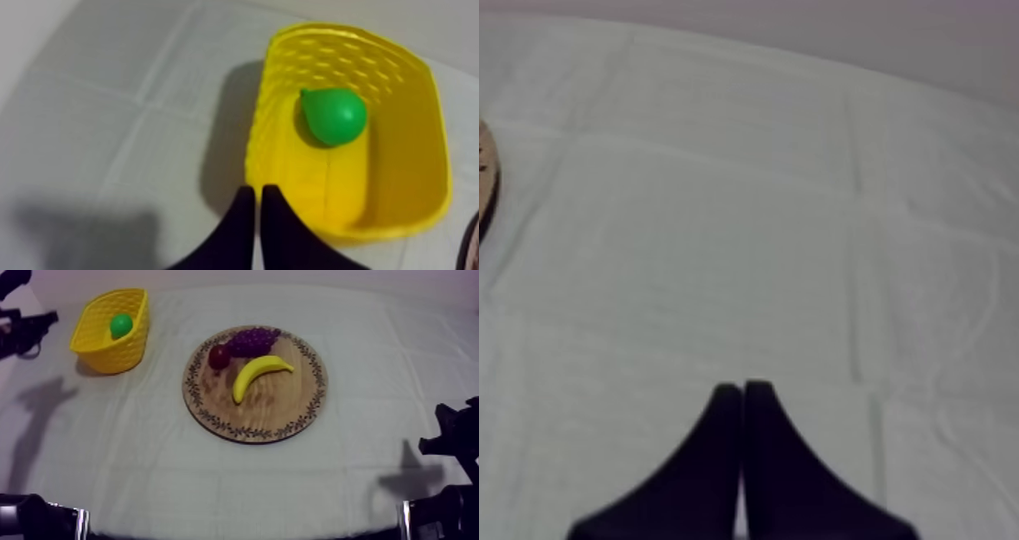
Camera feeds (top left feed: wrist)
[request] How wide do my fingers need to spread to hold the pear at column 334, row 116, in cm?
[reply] 7.4 cm.
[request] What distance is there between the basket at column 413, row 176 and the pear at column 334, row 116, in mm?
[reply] 110 mm.
